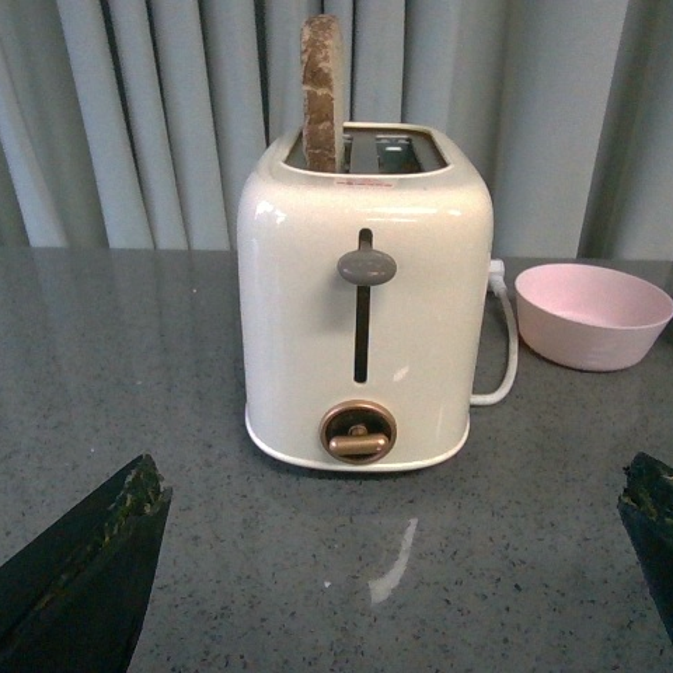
Jaw opening for the toaster at pixel 363,260? -> About 0.12 m.
How far off is the toaster at pixel 363,260 from the pink bowl at pixel 603,332? -> About 0.24 m.
Of the two, the pink bowl at pixel 603,332 and the toaster at pixel 363,260, which is closest to the camera? -> The toaster.
